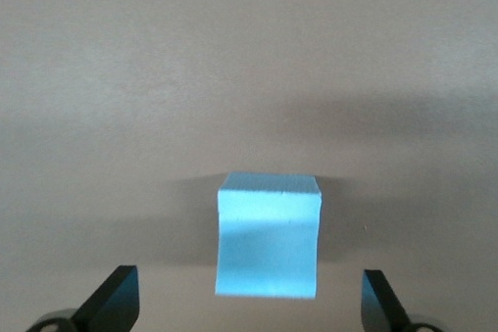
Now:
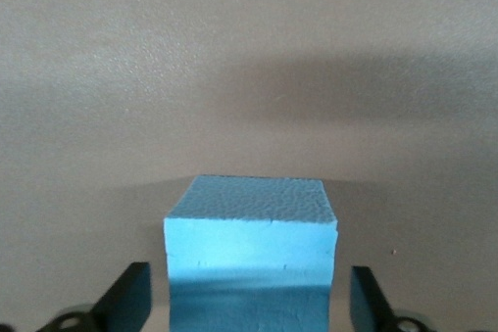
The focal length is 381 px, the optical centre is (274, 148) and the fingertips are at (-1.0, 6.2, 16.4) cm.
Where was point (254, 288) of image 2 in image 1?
[270, 233]
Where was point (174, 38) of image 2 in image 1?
[217, 81]
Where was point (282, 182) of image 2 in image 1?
[287, 176]
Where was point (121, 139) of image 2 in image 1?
[177, 147]
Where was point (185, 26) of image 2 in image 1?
[225, 73]
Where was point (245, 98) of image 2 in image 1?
[264, 120]
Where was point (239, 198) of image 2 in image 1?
[261, 182]
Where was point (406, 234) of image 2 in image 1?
[374, 216]
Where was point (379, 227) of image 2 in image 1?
[356, 210]
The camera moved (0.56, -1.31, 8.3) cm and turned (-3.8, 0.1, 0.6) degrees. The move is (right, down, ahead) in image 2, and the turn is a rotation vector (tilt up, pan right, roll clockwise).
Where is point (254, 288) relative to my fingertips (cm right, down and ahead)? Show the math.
Same point in image 1: (270, 233)
Lens distortion: small
Corrected for the turn = (270, 233) rotated by (3.8, -0.1, -0.6) degrees = (270, 207)
Shift in y = 207 - 288 = -81 px
Pixels from centre = 207 - 148 = 59 px
Depth = (focal length · move down - pixels from centre · move ahead) / shift = (381 · (-1.31) - 59 · 8.3) / (-81) = (-499.11 - 489.7) / (-81) = -988.81 / (-81) = 12.2 cm
Right of the camera = (x - centre x) · depth / focal length = (254 - 274) · 12.2 / 381 = -0.6 cm
Down from the camera = (y - centre y) · depth / focal length = (288 - 148) · 12.2 / 381 = 4.5 cm
From the fingertips = (right, down, depth) - fingertips = (-0.6, 4.5, 12.2) - (-1.0, 6.2, 16.4) = (0.4, -1.7, -4.2) cm
Between the fingers? no
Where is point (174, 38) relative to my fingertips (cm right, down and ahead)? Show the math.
Same point in image 1: (217, 81)
Lens distortion: small
Corrected for the turn = (217, 81) rotated by (3.8, -0.1, -0.6) degrees = (215, 55)
Shift in x = 215 - 174 = 41 px
Pixels from centre = 215 - 274 = -59 px
Depth = (focal length · move right - pixels from centre · move ahead) / shift = (381 · 0.56 - (-59) · 8.3) / 41 = (213.36 - (-489.7)) / 41 = 703.06 / 41 = 17.1 cm
Right of the camera = (x - centre x) · depth / focal length = (174 - 274) · 17.1 / 381 = -4.5 cm
Down from the camera = (y - centre y) · depth / focal length = (38 - 148) · 17.1 / 381 = -4.9 cm
From the fingertips = (right, down, depth) - fingertips = (-4.5, -4.9, 17.1) - (-1.0, 6.2, 16.4) = (-3.5, -11.1, 0.7) cm
Between the fingers? no
